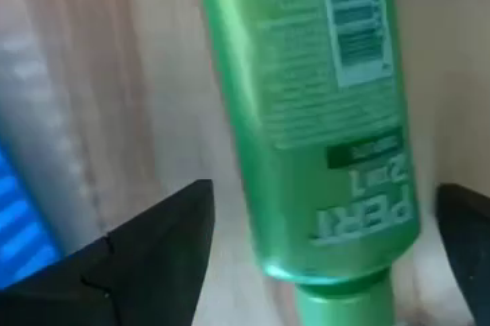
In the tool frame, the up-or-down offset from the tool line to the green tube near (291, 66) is 3.8 centimeters up.
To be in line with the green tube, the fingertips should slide 0.9 centimeters to the left.
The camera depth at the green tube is 8.1 centimeters.
